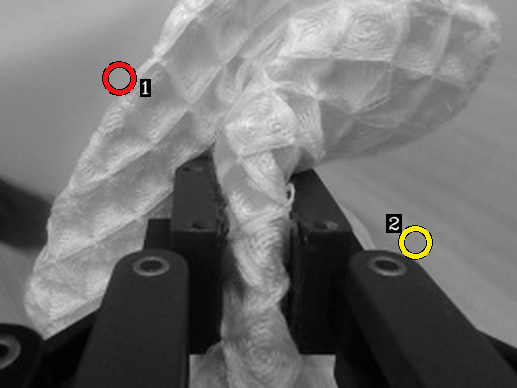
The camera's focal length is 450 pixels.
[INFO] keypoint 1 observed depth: 96 millimeters.
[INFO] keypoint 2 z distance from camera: 195 millimeters.
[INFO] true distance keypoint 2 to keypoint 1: 144 millimeters.
